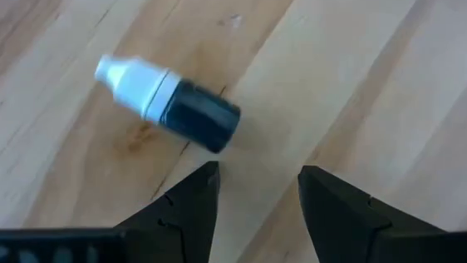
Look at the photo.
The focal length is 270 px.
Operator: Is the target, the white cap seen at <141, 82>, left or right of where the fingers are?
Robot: Left.
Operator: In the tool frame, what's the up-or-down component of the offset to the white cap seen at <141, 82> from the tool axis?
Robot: 39 millimeters up.
